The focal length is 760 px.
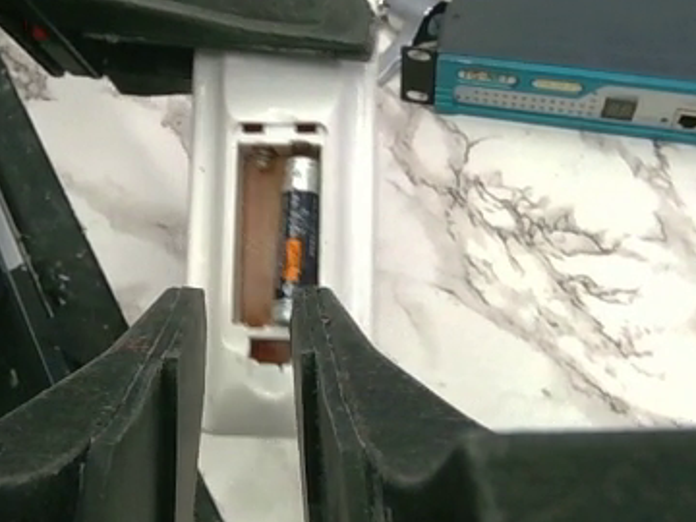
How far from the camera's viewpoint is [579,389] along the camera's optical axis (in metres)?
0.349

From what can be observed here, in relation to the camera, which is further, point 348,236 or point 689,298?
point 689,298

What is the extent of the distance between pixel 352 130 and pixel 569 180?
0.250 metres

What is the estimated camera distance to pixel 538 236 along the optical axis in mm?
393

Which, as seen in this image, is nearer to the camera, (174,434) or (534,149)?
(174,434)

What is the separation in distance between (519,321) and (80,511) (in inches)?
12.82

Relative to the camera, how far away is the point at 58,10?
0.172 meters

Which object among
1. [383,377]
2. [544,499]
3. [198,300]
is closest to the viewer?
[544,499]

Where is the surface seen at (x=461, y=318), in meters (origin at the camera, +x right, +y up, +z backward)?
(0.053, -0.027, -0.371)

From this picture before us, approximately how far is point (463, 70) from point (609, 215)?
0.352ft

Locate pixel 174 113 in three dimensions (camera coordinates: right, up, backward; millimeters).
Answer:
(-107, 91, -457)

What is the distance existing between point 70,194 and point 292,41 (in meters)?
0.288

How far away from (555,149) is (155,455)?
36.9cm

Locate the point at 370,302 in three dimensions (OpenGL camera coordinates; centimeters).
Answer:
(0.5, -1.0, -19.1)

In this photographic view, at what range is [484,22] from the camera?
16.52 inches

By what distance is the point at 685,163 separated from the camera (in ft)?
1.355

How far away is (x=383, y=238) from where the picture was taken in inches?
15.66

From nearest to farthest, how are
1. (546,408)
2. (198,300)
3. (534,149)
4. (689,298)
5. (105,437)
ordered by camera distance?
(105,437) → (198,300) → (546,408) → (689,298) → (534,149)

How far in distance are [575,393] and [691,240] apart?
0.342ft

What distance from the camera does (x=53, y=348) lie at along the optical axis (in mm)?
374

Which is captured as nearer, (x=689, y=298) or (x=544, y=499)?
(x=544, y=499)

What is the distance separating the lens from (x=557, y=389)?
0.350m

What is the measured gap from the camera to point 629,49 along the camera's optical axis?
402 mm
